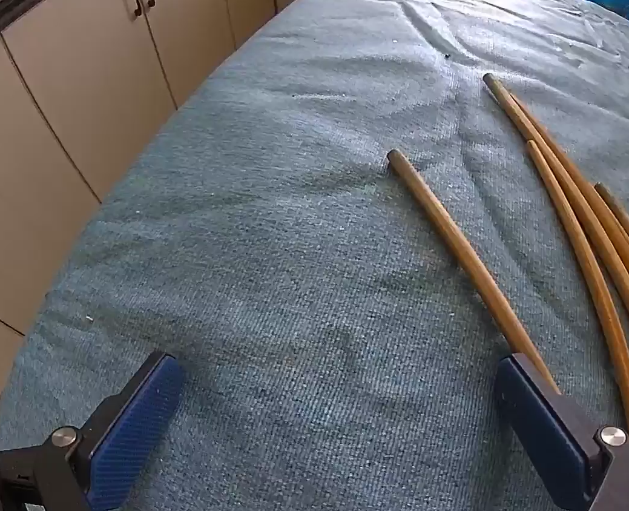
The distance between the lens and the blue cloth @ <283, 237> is 0.14 meters.
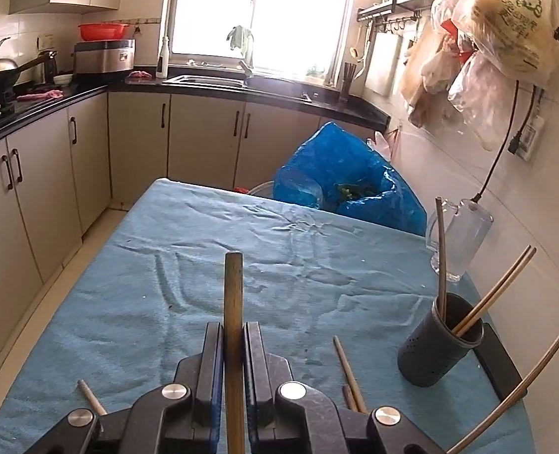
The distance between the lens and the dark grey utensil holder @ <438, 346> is 0.30 meters.
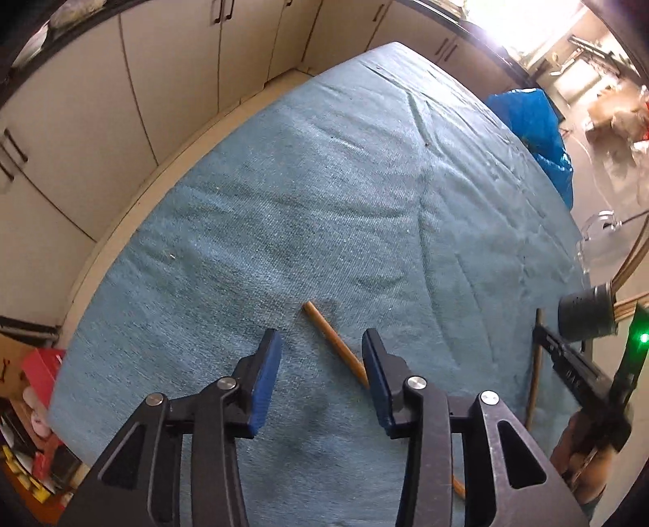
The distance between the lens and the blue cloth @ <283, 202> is 0.15 meters.
